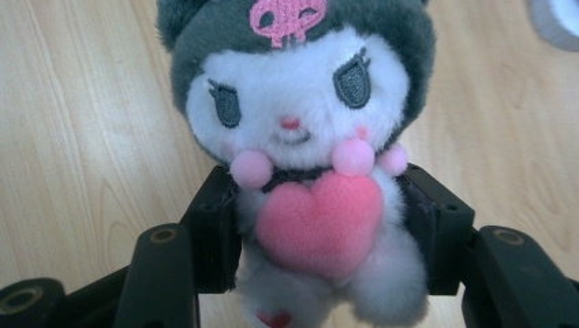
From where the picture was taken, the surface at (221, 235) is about 74 millimetres away.
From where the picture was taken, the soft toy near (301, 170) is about 77 millimetres away.
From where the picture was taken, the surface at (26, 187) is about 207 millimetres away.
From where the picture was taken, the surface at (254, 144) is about 75 millimetres away.
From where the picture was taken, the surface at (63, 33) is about 206 millimetres away.
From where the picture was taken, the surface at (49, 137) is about 206 millimetres away.
